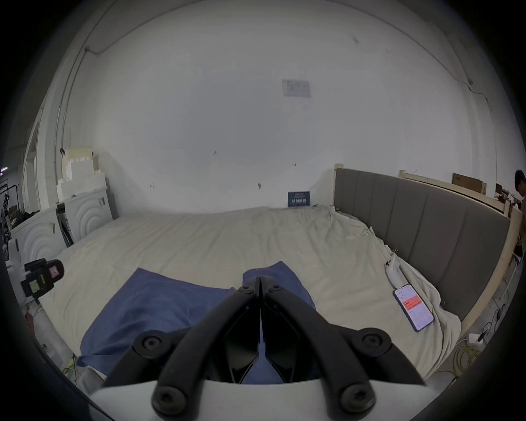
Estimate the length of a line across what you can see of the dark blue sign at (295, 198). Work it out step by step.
Real size ≈ 17.5 cm
Edges: (288, 199), (309, 198)
Size in the image = √((309 - 288)² + (199 - 198)²) = 21 px
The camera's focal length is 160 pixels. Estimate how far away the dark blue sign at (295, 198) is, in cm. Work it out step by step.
Depth = focal length × real size / size in the image = 160 × 17.5 / 21 = 133.3 cm
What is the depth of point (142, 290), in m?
0.372
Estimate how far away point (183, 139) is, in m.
1.066
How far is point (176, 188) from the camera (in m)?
1.185
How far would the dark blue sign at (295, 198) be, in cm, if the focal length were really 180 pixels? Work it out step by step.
Depth = focal length × real size / size in the image = 180 × 17.5 / 21 = 150.0 cm
